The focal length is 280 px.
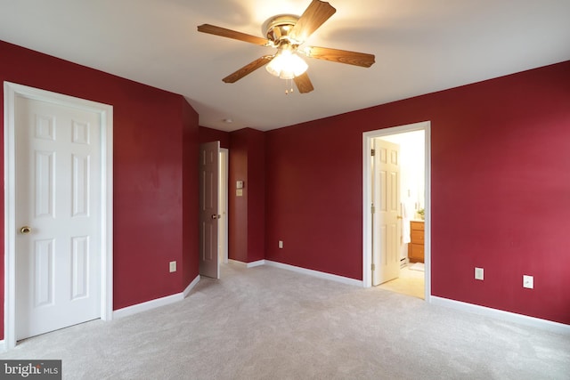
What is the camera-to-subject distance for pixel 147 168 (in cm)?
303

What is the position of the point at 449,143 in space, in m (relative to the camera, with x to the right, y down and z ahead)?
(1.84, -0.52, 3.12)

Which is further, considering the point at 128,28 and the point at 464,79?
the point at 464,79

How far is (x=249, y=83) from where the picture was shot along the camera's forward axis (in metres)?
2.92

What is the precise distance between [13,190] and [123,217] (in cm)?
86

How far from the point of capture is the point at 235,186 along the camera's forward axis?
511 centimetres

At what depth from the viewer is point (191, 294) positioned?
11.5 feet

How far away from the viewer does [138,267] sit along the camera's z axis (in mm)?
2957

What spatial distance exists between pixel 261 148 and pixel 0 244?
367 centimetres

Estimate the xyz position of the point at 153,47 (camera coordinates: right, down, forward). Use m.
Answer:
(-1.05, -1.14, 2.23)

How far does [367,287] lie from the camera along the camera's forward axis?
148 inches

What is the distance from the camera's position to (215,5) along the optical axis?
1.73 meters

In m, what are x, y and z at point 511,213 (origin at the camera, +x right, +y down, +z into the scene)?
(2.23, 0.23, 2.74)

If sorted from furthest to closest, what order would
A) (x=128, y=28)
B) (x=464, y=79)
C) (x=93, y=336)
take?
(x=464, y=79)
(x=93, y=336)
(x=128, y=28)

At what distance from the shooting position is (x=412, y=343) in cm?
234

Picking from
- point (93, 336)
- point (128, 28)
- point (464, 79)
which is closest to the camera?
point (128, 28)

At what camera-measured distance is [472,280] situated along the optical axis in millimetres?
2955

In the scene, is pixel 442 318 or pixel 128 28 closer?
pixel 128 28

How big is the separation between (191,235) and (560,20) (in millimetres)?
3991

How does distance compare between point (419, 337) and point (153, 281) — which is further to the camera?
point (153, 281)

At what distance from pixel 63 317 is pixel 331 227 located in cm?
324

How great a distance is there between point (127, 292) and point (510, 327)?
374cm

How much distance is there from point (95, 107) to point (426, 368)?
3564 mm
